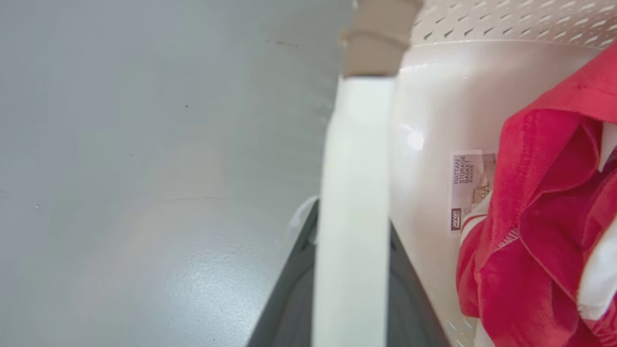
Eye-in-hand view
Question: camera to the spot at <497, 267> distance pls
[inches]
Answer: 5.7 in

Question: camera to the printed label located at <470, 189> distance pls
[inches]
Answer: 6.8 in

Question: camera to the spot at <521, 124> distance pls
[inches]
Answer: 5.4 in

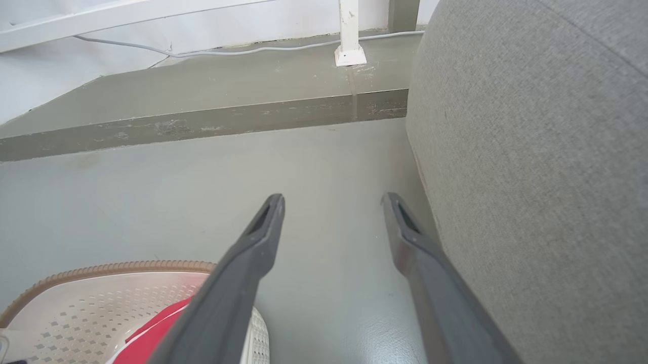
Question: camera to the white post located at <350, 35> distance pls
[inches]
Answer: 21.7 in

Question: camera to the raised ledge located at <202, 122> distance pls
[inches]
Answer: 22.1 in

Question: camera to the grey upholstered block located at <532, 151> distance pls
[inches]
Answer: 5.6 in

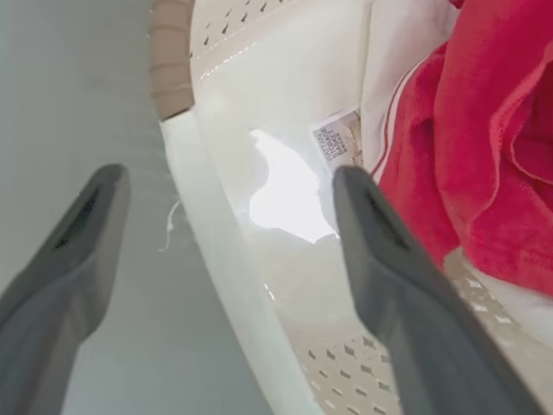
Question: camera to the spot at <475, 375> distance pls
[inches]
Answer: 2.8 in

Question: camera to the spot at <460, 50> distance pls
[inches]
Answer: 8.6 in

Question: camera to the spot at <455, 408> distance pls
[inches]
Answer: 2.8 in

